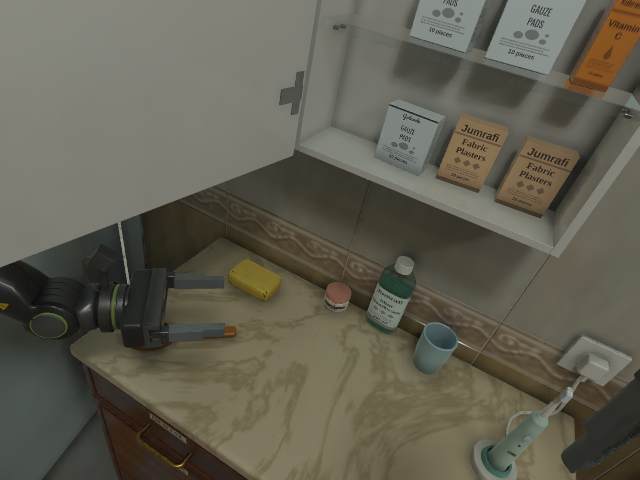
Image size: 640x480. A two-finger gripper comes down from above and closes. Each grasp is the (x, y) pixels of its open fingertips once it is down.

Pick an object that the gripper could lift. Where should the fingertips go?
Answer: [[248, 298], [281, 284]]

